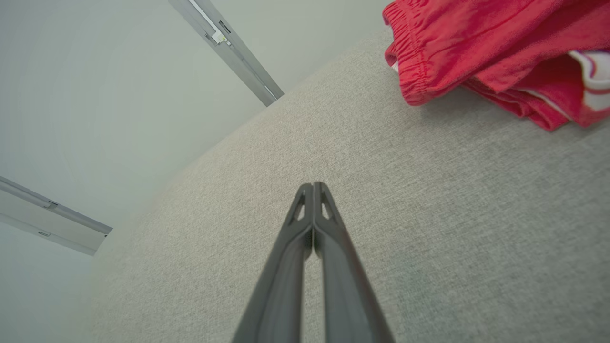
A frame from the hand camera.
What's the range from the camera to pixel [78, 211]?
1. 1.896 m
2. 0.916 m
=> 2
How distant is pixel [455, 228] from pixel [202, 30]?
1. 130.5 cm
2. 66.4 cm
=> 2
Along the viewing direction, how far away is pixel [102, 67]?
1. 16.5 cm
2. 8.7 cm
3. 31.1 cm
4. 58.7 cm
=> 4
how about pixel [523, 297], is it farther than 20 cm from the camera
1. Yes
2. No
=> 2
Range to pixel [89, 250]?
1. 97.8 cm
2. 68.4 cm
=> 1
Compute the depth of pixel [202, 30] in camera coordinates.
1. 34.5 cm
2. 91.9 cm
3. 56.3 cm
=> 3
